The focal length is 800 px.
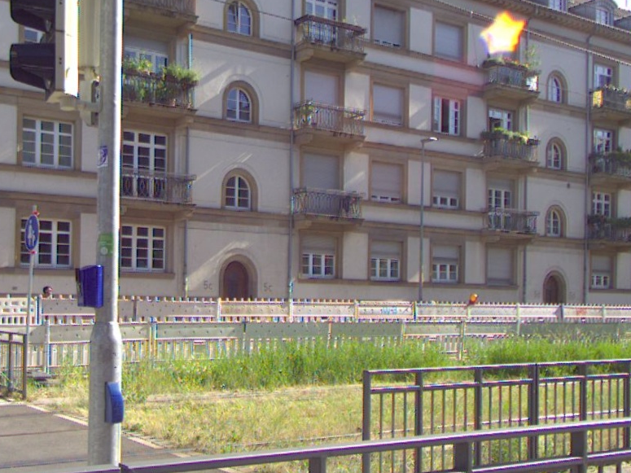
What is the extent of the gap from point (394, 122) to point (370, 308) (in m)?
15.3

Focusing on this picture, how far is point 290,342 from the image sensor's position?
633 inches

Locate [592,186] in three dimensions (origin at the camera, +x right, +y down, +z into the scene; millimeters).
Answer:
(13932, -2342, 44999)

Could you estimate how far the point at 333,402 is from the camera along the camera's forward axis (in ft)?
38.7

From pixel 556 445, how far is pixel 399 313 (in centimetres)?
1100

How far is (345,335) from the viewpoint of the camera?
1811 cm

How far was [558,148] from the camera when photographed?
42918 mm

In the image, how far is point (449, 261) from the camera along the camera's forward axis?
3822cm

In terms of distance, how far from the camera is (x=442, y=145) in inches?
1476

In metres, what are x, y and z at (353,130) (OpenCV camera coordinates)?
(1.39, -4.01, 32.93)

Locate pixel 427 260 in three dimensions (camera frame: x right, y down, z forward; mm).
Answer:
(4766, 1062, 36727)

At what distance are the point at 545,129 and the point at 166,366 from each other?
32.3 meters

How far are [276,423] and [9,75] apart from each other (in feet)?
21.3

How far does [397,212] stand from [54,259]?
1570 cm

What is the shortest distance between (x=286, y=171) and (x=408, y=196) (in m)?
6.61

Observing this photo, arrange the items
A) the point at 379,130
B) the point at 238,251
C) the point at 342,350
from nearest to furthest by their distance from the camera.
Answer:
the point at 342,350 < the point at 238,251 < the point at 379,130

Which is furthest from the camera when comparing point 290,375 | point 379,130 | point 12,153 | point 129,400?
point 379,130

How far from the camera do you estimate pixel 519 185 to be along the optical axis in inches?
1606

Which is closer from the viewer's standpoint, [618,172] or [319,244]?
[319,244]

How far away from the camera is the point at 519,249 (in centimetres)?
4056

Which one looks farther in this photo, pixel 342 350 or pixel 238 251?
pixel 238 251

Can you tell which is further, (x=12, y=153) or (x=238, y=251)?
(x=238, y=251)

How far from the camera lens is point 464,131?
38357mm
